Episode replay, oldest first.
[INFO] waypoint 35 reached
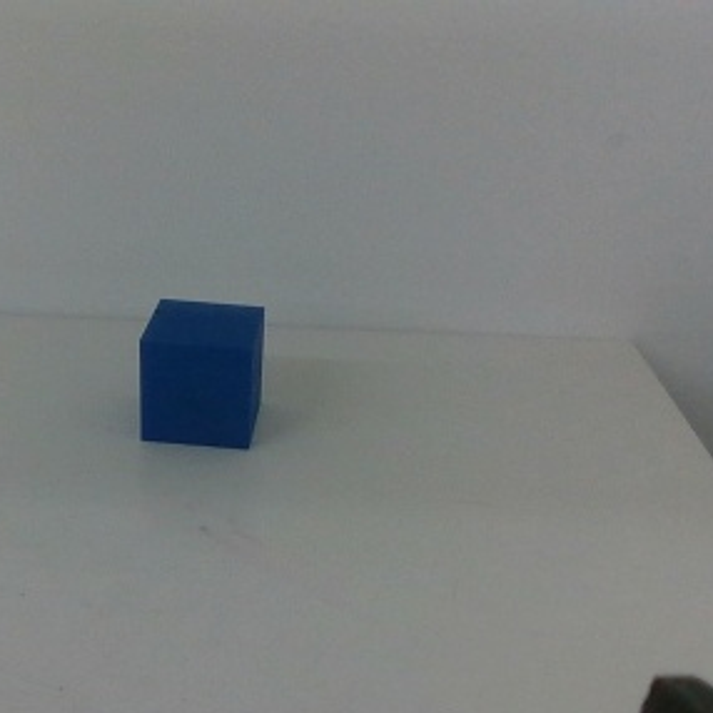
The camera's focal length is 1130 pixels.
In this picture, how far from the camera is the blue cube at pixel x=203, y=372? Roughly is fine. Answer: About 49 centimeters.
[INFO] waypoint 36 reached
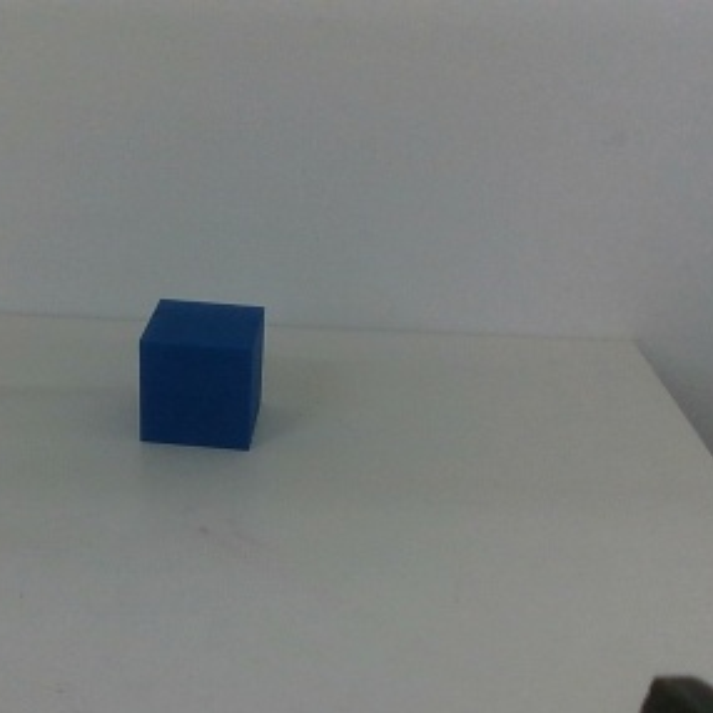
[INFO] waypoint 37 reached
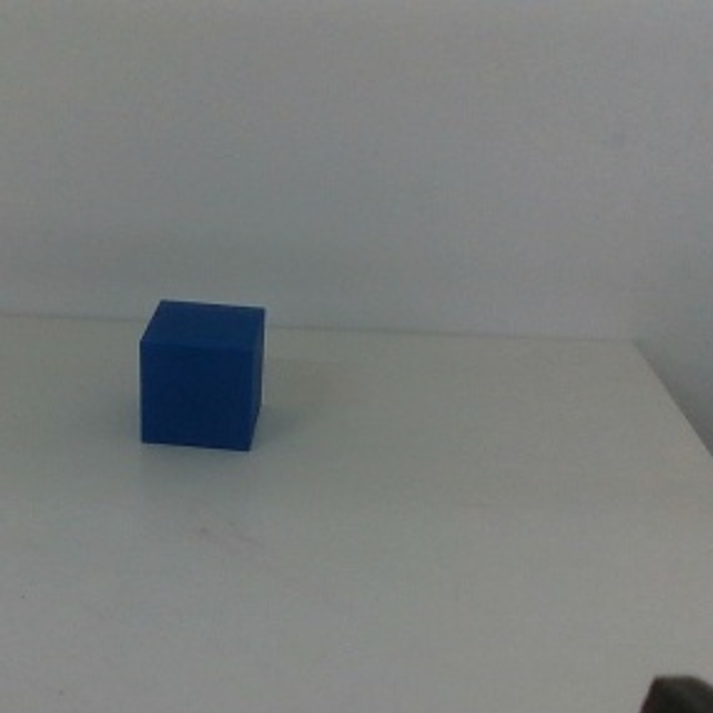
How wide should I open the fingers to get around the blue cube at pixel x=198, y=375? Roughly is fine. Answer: About 5 centimeters.
